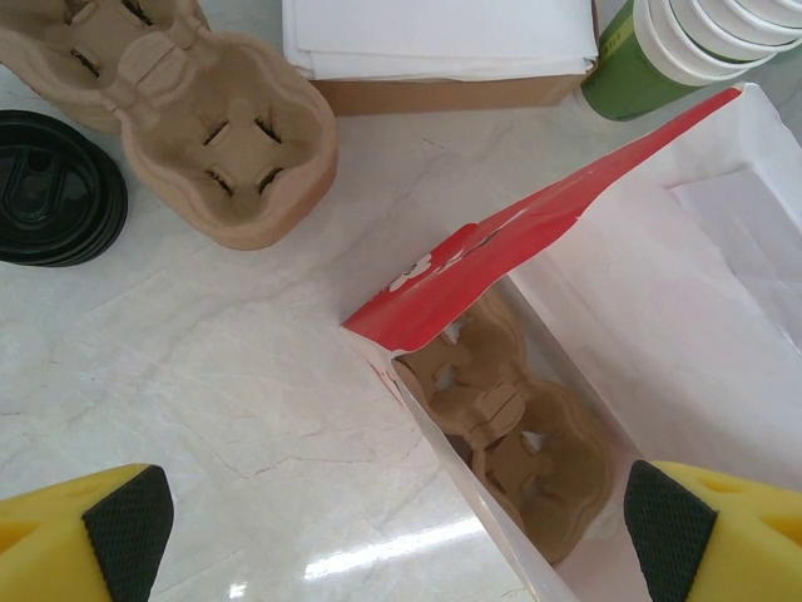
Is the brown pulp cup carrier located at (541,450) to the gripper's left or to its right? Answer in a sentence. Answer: The side of the gripper that the brown pulp cup carrier located at (541,450) is on is the right.
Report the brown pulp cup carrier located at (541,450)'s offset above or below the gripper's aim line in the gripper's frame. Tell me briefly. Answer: Go 194 mm down.
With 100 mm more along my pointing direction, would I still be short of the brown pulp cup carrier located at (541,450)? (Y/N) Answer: Y
